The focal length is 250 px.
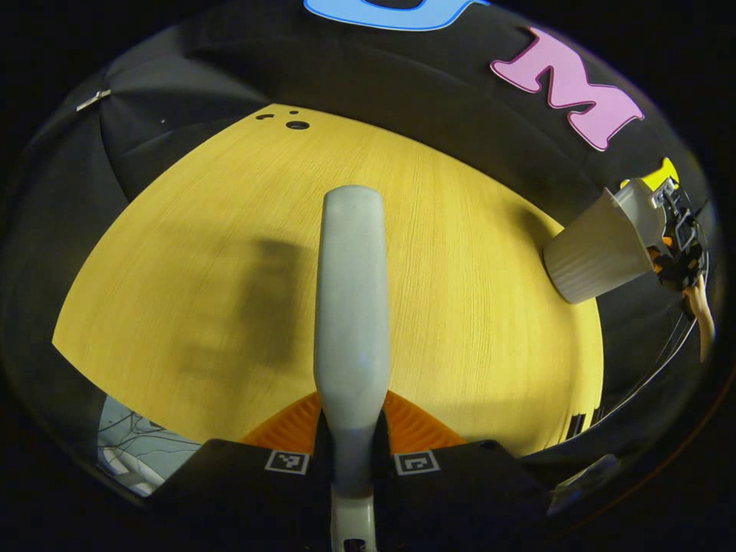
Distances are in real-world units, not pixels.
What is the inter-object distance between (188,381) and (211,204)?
0.267 meters

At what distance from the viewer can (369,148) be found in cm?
46.7

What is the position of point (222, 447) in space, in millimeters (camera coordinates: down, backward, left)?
(71, -55, 51)

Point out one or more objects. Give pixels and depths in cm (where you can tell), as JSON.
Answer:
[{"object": "dustpan", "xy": [642, 205]}, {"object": "broom", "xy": [352, 299], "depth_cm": 10.5}, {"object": "yellow desktop", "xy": [472, 322], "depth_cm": 31.0}, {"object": "bin", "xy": [595, 249]}]

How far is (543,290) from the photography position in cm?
40.0

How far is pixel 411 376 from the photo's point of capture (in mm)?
249

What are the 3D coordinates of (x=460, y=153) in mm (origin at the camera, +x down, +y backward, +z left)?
(-360, -535, -247)

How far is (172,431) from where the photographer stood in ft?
0.440

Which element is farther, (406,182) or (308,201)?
(406,182)

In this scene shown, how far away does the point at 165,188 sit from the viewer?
269 millimetres

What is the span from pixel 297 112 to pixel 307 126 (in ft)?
0.402

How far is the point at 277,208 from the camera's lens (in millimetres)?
316

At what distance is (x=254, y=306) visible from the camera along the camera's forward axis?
0.238 m

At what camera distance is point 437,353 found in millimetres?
273

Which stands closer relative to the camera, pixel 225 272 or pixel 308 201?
pixel 225 272

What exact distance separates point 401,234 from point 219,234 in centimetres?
25.5

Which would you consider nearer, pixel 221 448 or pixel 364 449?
pixel 221 448

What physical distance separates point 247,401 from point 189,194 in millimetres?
333
